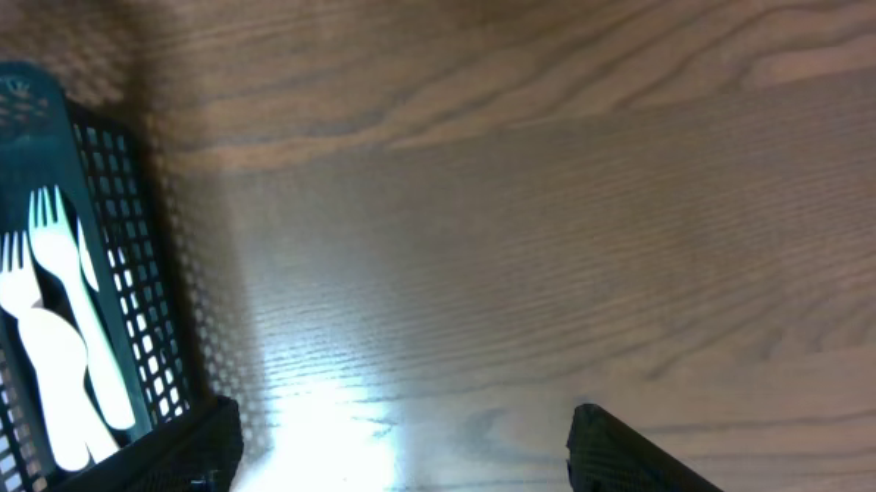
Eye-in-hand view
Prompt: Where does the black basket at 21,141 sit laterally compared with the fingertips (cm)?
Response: 22.9 cm to the left

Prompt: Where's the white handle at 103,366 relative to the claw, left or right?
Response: Left

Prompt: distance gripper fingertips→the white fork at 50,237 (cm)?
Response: About 28.8 cm

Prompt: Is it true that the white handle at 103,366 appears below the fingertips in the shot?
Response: No

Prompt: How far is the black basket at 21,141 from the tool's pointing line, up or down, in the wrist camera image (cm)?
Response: 2.0 cm up

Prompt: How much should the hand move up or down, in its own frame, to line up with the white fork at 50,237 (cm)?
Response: 3.3 cm down

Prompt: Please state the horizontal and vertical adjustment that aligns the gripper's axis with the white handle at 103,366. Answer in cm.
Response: 18.9 cm to the left and 11.3 cm down

